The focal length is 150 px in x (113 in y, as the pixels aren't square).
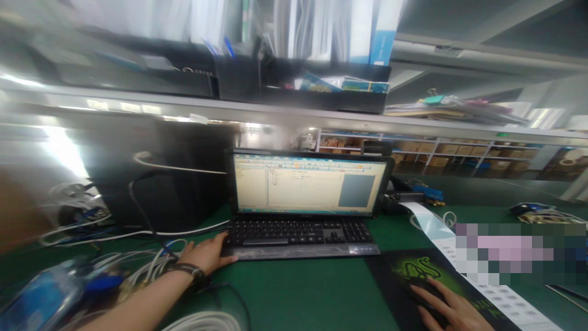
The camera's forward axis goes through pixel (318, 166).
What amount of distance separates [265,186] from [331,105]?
324mm

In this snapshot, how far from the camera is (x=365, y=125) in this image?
358mm

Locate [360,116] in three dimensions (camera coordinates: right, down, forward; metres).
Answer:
(0.098, -0.154, 0.338)

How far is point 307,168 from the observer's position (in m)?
0.400

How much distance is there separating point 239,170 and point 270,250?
285 millimetres

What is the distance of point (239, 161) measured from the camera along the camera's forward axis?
14.93 inches

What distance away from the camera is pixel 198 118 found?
0.320m

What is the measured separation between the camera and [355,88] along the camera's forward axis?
28.7 centimetres

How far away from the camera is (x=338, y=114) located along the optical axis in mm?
334

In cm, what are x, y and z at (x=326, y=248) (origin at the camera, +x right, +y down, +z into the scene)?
(2.3, 29.0, 38.6)

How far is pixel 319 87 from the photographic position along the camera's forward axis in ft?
0.960

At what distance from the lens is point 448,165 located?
20.504ft

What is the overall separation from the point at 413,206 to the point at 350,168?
383 millimetres

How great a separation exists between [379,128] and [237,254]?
548 millimetres

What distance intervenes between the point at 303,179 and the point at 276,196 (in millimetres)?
107

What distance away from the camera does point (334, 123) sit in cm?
35.9

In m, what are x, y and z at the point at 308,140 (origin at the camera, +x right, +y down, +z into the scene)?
(-0.069, -0.252, 1.060)

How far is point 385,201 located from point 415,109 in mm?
443
